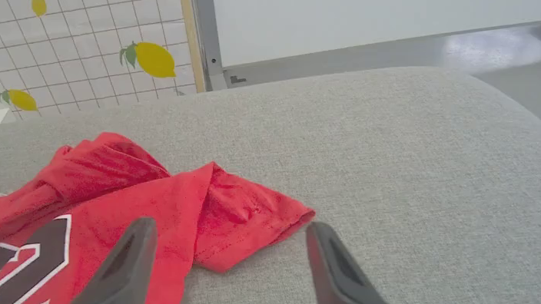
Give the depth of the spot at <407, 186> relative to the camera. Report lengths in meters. 0.29 m.
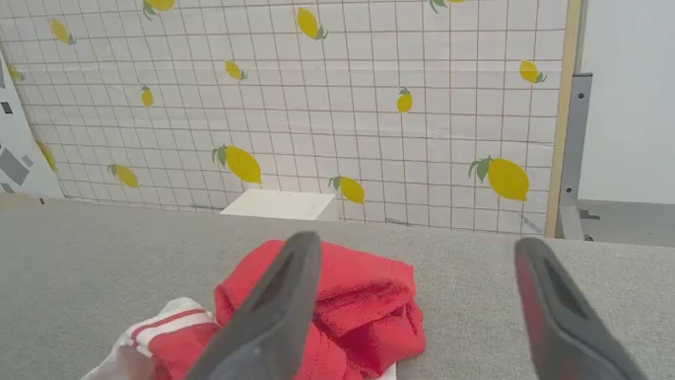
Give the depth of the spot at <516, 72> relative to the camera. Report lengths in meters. 0.85 m.
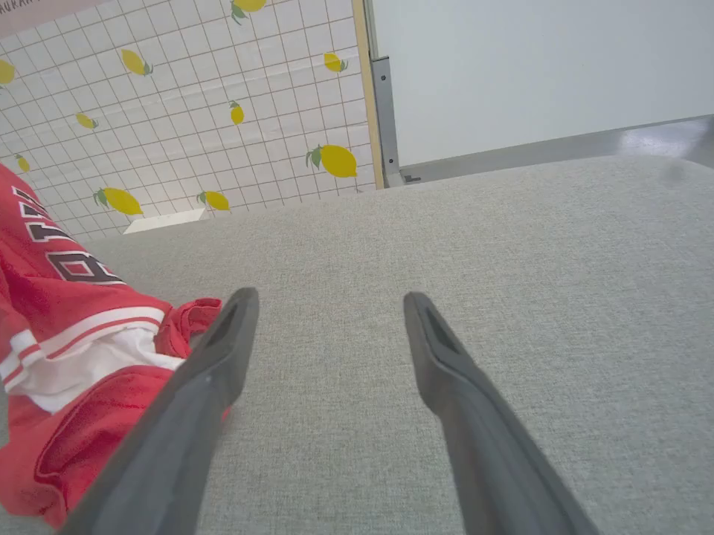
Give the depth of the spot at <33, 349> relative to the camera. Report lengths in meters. 0.19 m.
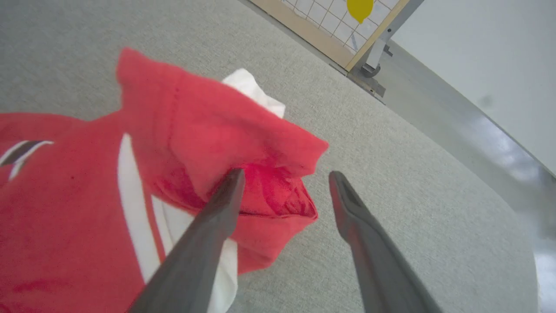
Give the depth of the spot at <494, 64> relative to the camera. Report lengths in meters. 0.68 m.
